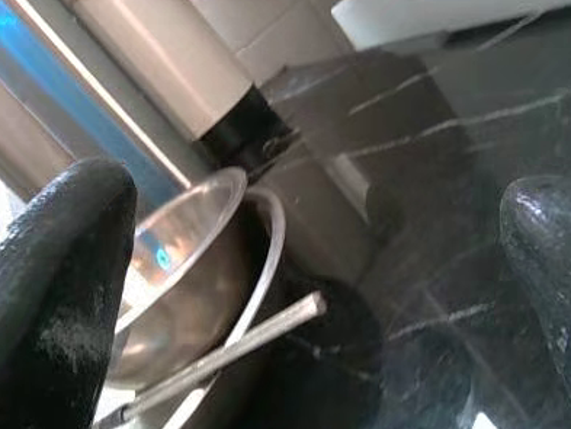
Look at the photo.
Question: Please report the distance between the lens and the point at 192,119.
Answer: ~48.1 cm

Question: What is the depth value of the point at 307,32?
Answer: ~67.3 cm

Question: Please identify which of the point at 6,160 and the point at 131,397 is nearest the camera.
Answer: the point at 131,397

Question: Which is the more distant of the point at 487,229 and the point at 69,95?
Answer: the point at 69,95

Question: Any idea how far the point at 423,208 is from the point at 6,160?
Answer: ~27.8 cm

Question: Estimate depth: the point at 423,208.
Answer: ~21.3 cm

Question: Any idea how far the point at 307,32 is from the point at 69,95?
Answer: ~38.3 cm

